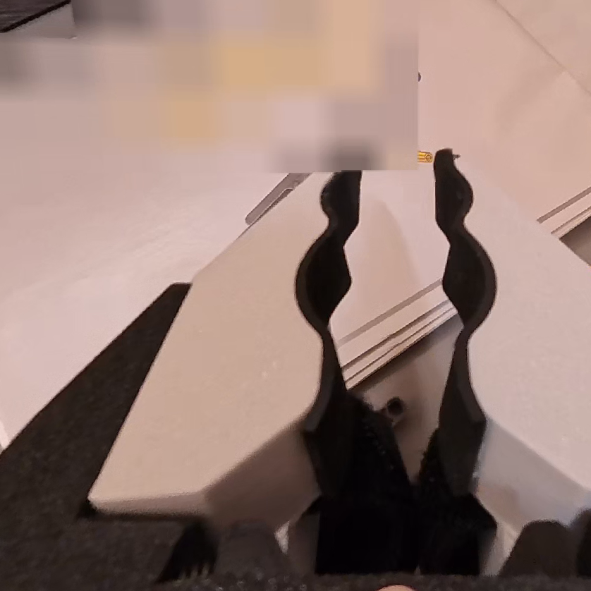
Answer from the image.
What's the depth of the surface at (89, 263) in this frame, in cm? 22.2
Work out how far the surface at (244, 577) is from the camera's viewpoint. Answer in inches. 2.4
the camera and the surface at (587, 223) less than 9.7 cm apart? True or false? false
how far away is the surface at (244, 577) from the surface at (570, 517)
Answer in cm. 3.5
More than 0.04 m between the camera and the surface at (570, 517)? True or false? true
